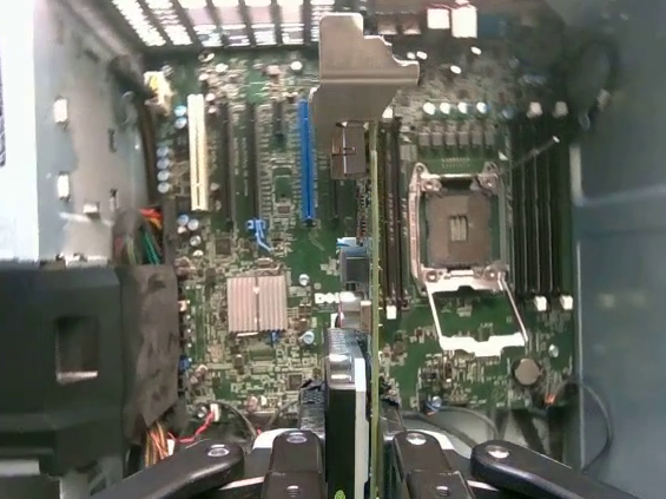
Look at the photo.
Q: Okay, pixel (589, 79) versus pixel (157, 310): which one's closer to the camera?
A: pixel (157, 310)
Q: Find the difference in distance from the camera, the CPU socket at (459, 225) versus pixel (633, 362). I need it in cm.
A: ~6.4 centimeters
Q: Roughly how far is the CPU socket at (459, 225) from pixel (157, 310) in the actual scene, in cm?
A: ~22.9 centimeters
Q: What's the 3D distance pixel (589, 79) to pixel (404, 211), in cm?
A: ~16.3 centimeters
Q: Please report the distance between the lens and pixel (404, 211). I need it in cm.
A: ~36.2 centimeters
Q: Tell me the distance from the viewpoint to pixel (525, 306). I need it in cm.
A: ~36.0 centimeters
